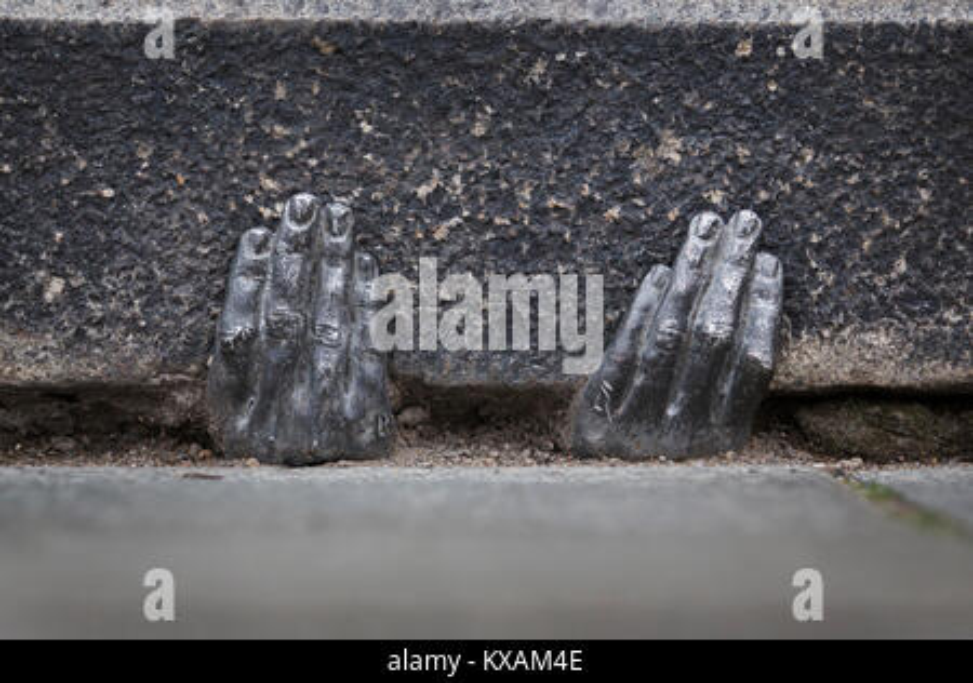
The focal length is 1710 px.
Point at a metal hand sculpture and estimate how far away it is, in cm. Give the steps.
Pixel: (299, 344)
Endpoints: (297, 463), (303, 195)
Size in pixels = sqrt((303 - 297)^2 + (463 - 195)^2) = 268 px
Actual size ≈ 12.3 cm
Distance = focal length * actual size / size in pixels = 1710 * 12.3 / 268 = 78.5 cm
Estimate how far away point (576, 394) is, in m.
0.814
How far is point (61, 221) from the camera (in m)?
0.800
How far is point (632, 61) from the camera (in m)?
0.802
